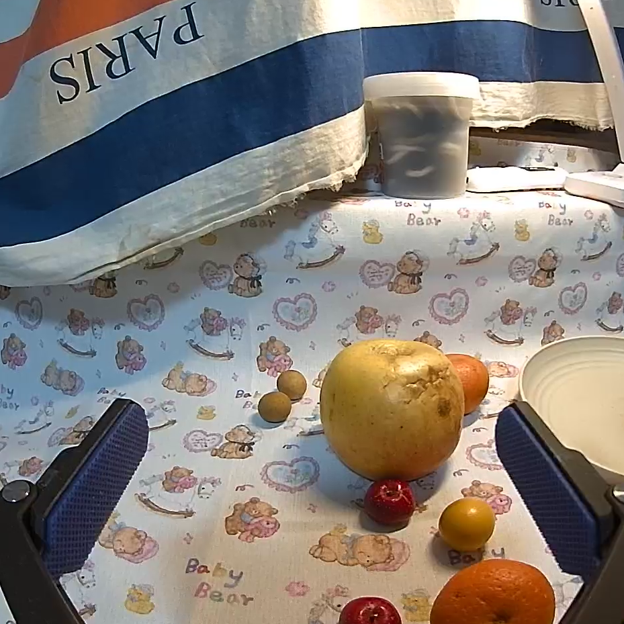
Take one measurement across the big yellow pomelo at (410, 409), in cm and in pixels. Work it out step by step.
Real size ≈ 8.0 cm
Edge pixels: (320, 409), (463, 409)
Size in the image = 463 - 320 = 143 px
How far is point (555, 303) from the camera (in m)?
0.34
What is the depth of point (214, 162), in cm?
27.4
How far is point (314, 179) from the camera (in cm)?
29.2
